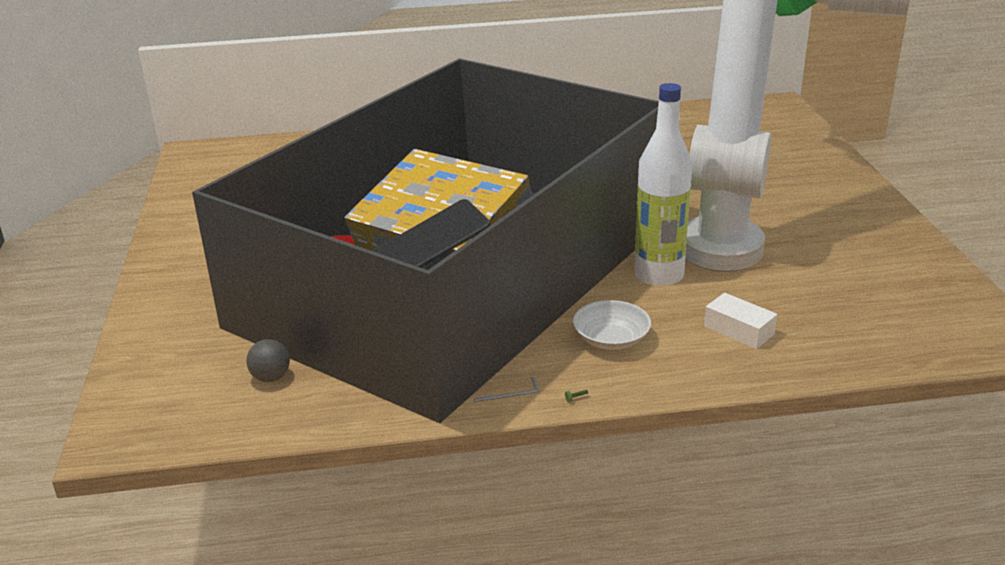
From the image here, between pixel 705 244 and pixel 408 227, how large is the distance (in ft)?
1.594

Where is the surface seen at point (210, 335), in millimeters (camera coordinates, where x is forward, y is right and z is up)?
(1498, -417, -76)

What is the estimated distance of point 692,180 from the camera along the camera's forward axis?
156.4cm

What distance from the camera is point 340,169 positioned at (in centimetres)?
162.6

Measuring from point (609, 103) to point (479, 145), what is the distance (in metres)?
0.294

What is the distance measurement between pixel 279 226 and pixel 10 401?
1.872 m

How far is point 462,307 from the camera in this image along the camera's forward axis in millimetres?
1281

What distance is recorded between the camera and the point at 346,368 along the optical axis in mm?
1377

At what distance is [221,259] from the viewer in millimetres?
1430

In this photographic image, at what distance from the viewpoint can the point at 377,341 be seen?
1313 millimetres

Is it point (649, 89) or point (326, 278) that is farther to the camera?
point (649, 89)

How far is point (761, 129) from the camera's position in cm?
206.2

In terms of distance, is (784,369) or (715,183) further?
(715,183)

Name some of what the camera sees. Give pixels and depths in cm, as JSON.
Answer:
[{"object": "bottle", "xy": [663, 197], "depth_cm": 150.1}, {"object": "ball", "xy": [268, 360], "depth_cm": 136.5}]

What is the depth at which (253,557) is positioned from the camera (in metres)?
2.317

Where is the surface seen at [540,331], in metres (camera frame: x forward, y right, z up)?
(1.475, 0.054, -0.069)

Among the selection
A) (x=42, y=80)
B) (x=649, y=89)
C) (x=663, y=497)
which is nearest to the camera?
(x=649, y=89)

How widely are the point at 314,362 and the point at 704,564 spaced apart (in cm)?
120.6
